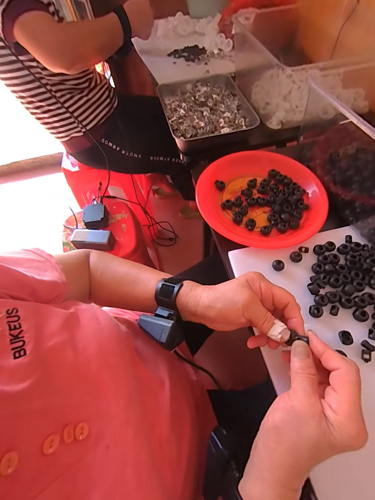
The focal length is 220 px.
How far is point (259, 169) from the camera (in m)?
0.40
